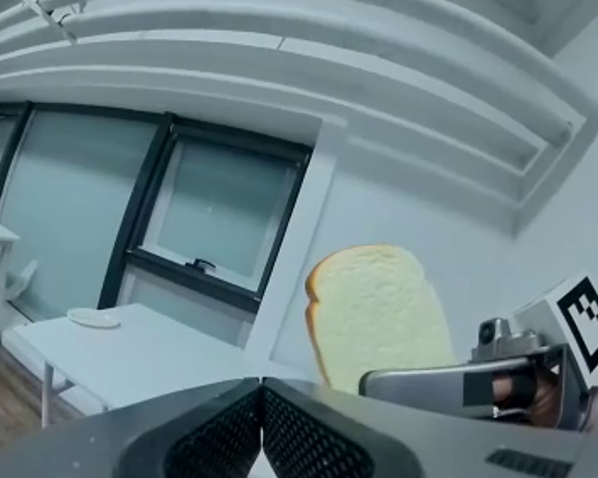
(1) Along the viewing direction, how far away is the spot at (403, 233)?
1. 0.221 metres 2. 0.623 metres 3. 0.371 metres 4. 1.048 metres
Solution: 4
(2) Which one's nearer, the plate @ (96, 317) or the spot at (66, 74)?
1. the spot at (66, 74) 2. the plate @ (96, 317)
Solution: 2
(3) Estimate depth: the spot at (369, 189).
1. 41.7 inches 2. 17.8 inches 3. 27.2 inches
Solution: 1
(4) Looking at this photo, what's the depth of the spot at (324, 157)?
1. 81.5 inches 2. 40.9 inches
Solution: 2
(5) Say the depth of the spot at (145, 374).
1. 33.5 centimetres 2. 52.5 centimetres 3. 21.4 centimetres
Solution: 2
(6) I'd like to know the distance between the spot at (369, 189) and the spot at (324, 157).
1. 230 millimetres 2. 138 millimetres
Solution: 1
